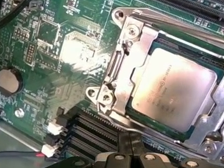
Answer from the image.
Query: Need the camera-distance difference: the spot at 128,128 minus the cpu seen at 176,87. Answer in a sentence.
Result: Seen from the camera, the spot at 128,128 lies further off than the cpu seen at 176,87 by about 27 millimeters.
Query: So how far is the spot at 128,128 from the cpu seen at 176,87? Reply in plain English.
Result: Straight-line distance, the spot at 128,128 to the cpu seen at 176,87: 47 millimeters.
Query: How far are the spot at 72,165 and the spot at 153,36 from each other? Answer in a sentence.
Result: The estimated distance from the spot at 153,36 to the spot at 72,165 is 82 millimeters.
Query: nearer the camera? the spot at 72,165 or the spot at 28,64
Answer in a sentence.
Result: Of the spot at 28,64 and the spot at 72,165, the one nearer the lens is the spot at 72,165.
